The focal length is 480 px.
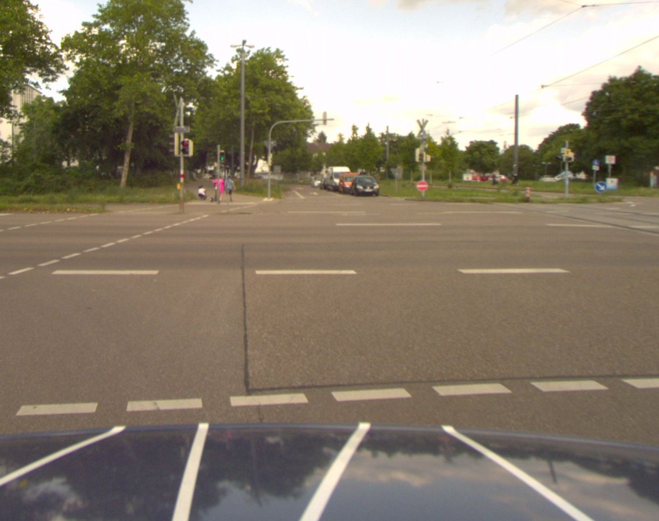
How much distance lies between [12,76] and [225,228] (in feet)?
56.5

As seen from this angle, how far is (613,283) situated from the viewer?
8.09m

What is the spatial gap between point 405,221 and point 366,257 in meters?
7.47

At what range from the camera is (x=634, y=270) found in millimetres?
9314

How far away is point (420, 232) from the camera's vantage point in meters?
13.7

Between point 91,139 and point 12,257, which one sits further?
point 91,139

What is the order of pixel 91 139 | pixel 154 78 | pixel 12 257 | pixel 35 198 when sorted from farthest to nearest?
pixel 91 139 > pixel 154 78 > pixel 35 198 > pixel 12 257

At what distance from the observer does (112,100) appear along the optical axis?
27219mm

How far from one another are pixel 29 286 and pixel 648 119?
194 feet

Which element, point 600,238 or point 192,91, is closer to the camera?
point 600,238

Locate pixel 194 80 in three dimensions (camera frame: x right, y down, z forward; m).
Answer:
(-8.86, -11.75, 29.19)

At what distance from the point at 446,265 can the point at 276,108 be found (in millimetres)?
35568

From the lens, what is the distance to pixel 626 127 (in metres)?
54.7

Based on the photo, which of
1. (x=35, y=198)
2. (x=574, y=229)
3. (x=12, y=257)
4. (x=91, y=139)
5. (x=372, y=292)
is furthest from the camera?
(x=91, y=139)

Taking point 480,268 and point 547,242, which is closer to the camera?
point 480,268

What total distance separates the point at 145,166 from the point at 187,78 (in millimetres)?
12437

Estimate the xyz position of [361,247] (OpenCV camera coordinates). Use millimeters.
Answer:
(555, -314, 10777)

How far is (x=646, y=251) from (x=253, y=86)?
33.9 meters

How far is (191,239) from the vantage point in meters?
11.4

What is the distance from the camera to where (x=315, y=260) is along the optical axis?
30.2 feet

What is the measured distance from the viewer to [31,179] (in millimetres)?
28209

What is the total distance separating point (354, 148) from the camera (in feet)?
185

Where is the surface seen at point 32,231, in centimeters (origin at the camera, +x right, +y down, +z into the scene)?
(-815, -64, 1164)
